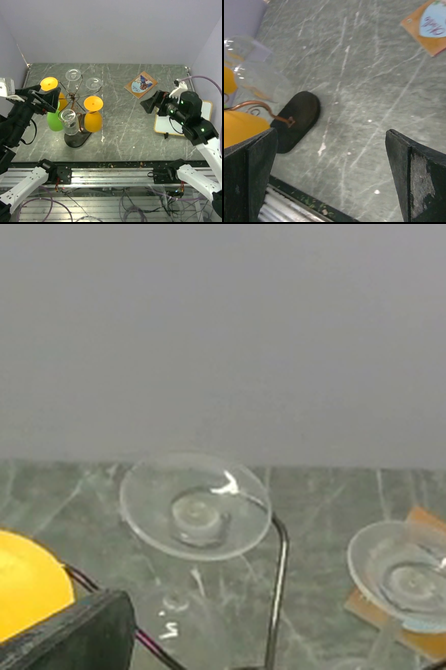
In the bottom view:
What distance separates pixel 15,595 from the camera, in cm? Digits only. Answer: 30.9
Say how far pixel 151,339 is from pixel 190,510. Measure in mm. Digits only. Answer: 455
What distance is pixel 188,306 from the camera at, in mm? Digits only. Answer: 786
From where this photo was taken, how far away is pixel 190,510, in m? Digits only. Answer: 0.370
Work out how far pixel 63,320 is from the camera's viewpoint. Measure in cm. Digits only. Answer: 77.1
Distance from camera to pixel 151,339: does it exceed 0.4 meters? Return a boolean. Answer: true
